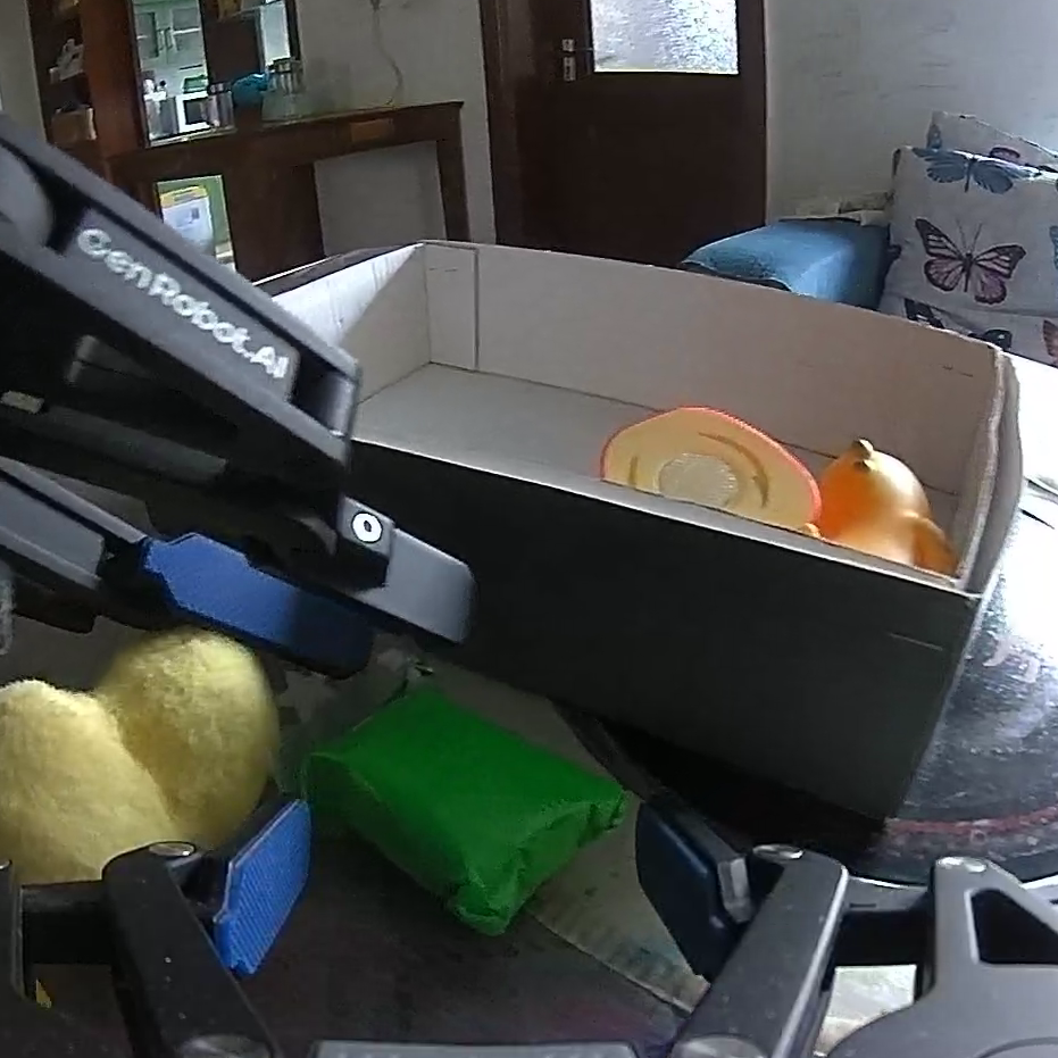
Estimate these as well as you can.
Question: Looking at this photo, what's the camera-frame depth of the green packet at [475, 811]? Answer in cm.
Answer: The depth is 17.0 cm.

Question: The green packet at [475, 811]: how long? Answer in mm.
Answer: Estimated 55 mm.

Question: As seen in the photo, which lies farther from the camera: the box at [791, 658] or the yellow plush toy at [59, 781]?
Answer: Probably the box.

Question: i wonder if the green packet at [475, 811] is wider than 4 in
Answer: No.

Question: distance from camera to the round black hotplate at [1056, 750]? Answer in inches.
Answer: I'd estimate 7.9 in.

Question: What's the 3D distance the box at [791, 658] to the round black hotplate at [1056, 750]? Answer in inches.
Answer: About 4.2 in.

